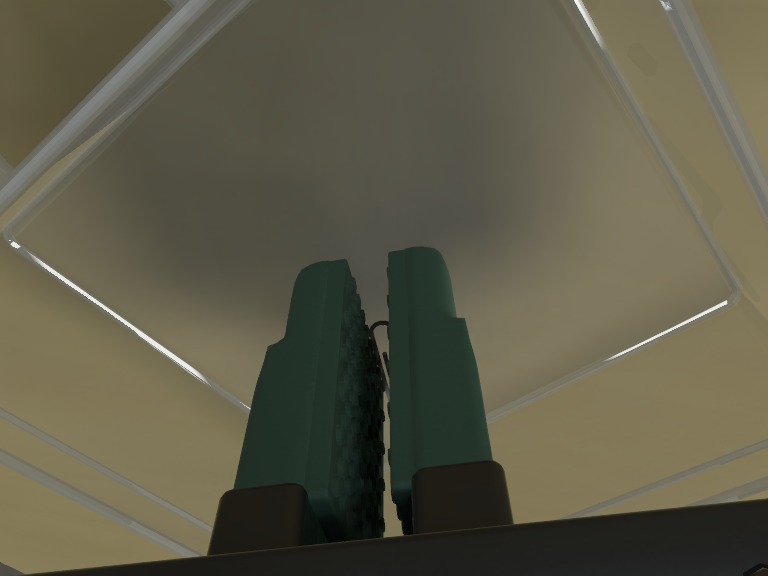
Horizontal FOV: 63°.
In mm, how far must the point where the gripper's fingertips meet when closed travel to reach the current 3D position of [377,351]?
7

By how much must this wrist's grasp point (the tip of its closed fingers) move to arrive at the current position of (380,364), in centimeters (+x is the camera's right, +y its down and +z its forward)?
(-0.1, 0.9, 0.6)

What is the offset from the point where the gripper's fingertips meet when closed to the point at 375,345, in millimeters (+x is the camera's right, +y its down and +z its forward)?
(-2, 5, 2)

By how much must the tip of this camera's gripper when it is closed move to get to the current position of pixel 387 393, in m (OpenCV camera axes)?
(0.000, 0.016, 0.012)

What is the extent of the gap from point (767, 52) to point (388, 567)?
11.5 centimetres

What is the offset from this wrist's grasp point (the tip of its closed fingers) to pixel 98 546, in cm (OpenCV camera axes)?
(-10.4, 8.6, 9.6)

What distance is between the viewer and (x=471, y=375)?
9.0cm

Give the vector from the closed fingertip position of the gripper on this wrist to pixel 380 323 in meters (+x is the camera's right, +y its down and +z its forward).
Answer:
(-0.001, 0.000, -0.002)

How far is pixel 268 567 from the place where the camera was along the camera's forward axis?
0.065 meters

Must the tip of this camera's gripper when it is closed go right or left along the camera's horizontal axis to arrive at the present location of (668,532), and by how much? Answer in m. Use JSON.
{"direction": "right", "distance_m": 0.027}

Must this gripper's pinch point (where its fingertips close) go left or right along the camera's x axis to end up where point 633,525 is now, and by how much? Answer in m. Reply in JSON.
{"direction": "right", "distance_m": 0.024}

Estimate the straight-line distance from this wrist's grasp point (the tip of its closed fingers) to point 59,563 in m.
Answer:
0.187

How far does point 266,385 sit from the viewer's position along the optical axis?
0.314ft

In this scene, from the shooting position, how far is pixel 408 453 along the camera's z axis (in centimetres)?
8.2

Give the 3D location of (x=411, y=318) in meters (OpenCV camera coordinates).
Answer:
(0.004, 0.005, 0.101)

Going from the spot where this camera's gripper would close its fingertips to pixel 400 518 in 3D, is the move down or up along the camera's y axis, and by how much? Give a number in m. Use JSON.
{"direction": "down", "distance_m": 0.024}

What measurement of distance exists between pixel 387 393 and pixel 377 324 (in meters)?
0.021

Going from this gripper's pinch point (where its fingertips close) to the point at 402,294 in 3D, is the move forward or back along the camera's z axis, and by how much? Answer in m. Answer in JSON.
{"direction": "back", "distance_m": 0.023}

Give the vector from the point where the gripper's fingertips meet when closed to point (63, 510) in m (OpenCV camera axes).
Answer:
(-0.110, 0.068, 0.081)
